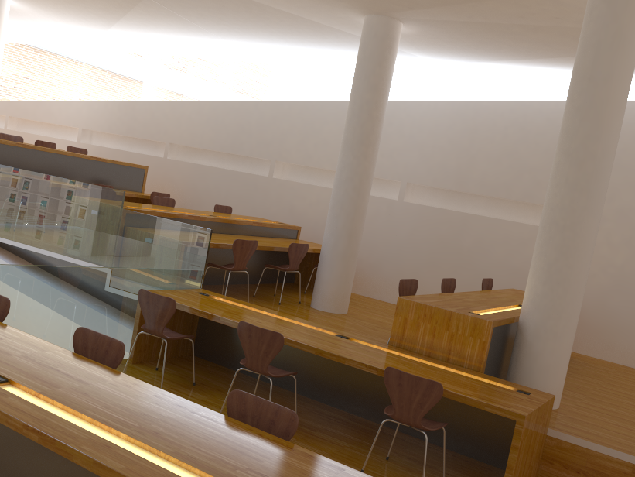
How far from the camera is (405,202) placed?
30.2 feet

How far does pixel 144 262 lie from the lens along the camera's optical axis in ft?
21.5

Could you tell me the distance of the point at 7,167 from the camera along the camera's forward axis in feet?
24.4

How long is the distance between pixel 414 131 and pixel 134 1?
4.20 metres

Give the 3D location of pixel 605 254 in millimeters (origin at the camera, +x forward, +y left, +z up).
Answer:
(7869, -3331, -184)

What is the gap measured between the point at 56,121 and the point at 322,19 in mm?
6866

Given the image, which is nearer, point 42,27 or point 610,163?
point 610,163

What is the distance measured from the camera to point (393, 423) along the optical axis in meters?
5.15

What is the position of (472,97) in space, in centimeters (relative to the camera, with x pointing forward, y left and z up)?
(892, -201, 183)

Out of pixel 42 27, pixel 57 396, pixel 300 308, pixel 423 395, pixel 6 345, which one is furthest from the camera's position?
pixel 42 27

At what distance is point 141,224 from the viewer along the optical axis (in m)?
6.58

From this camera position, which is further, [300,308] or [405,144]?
[405,144]

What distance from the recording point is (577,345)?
7.98 meters

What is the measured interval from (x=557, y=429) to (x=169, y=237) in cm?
375

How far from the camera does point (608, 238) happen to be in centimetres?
786

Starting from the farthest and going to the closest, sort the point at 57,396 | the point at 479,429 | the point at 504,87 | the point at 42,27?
the point at 42,27 > the point at 504,87 > the point at 479,429 > the point at 57,396

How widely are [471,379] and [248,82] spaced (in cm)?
744

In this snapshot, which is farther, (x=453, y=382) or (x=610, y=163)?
(x=610, y=163)

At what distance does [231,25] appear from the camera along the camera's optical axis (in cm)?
959

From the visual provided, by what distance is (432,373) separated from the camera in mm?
4547

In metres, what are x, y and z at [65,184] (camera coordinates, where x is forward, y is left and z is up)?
(7.05, 2.56, 0.54)

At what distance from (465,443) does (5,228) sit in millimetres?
5348

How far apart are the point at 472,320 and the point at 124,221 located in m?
3.55
